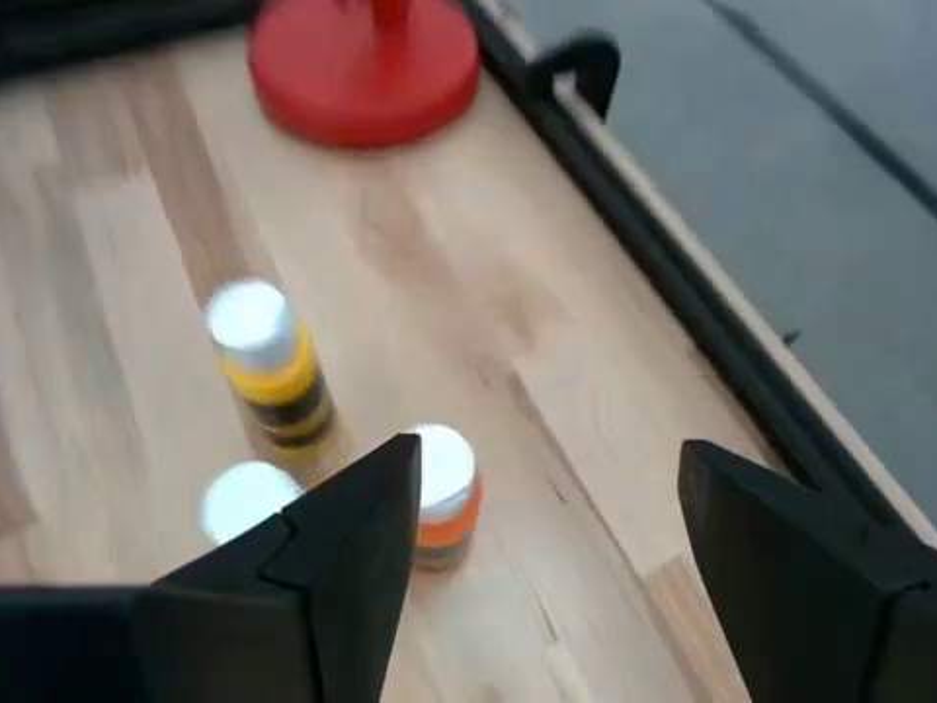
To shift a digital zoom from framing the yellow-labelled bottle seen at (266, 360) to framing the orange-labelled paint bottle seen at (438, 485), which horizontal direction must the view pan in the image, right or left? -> Right
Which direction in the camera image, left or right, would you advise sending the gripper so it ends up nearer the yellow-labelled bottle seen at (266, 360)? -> Left
